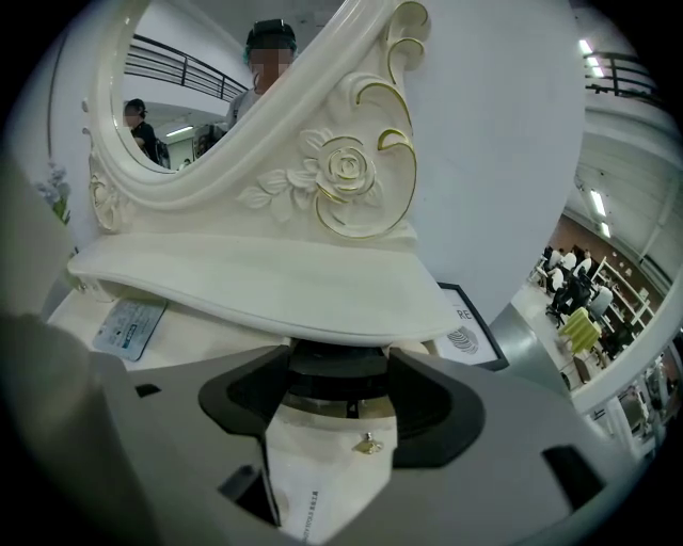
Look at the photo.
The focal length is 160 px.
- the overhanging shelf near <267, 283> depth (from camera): 0.145 metres
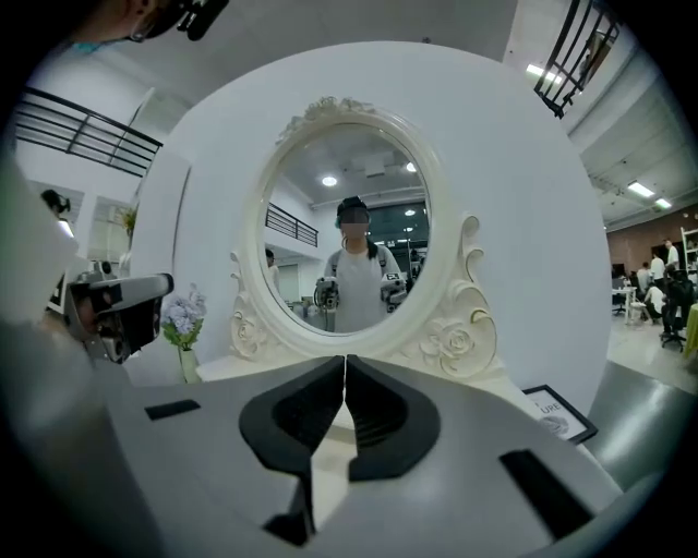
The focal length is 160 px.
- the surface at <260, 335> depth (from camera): 0.397 metres
